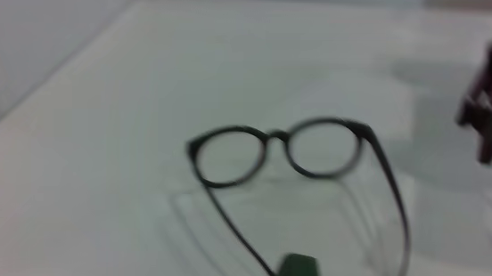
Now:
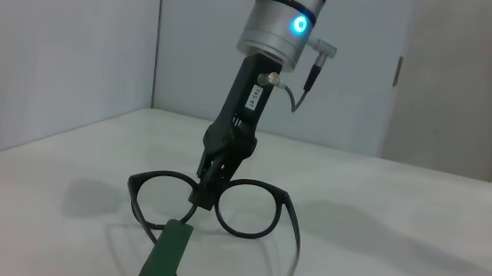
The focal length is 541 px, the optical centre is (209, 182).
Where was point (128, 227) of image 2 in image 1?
[193, 193]
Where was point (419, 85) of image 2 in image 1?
out of view
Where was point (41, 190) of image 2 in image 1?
[79, 158]
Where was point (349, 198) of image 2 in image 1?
[416, 86]
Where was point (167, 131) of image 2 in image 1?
[181, 26]
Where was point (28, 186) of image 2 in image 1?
[63, 156]
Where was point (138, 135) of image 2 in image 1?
[153, 42]
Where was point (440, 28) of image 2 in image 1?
out of view
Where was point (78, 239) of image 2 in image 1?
[147, 227]
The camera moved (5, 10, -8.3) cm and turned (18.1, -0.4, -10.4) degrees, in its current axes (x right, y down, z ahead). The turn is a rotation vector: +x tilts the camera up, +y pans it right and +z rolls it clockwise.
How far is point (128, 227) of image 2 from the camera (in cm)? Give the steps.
Same point in image 1: (193, 193)
Lens distortion: small
With the camera's turn undone = (193, 193) rotated by (-18.1, 0.4, 10.4) degrees = (178, 367)
Shift in y = 367 - 227 = 140 px
Pixels from centre = 367 - 182 = 185 px
Depth = (focal length × move down - pixels from centre × move ahead) / shift = (541 × 10 - 185 × (-8.3)) / 140 = (5410 - (-1535.5)) / 140 = 6945.5 / 140 = 49.6 cm
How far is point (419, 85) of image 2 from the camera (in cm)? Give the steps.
Same point in image 1: out of view, so can't triangulate
Estimated depth ≈ 185.5 cm
